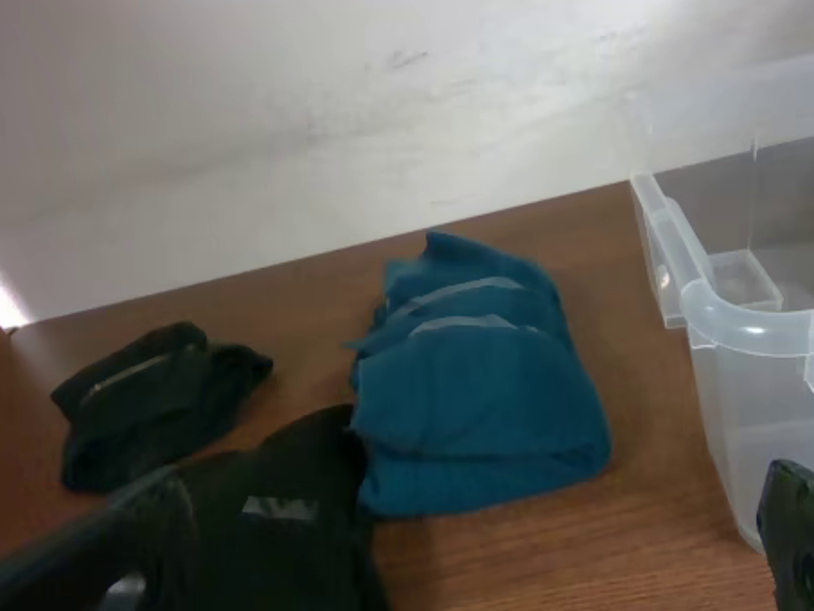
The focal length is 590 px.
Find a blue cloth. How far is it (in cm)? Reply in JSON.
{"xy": [477, 421], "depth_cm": 27.6}
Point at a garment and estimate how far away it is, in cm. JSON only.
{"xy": [150, 403], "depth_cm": 39.0}
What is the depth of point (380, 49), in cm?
55.0
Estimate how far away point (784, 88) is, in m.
0.379
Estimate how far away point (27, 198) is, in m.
0.611
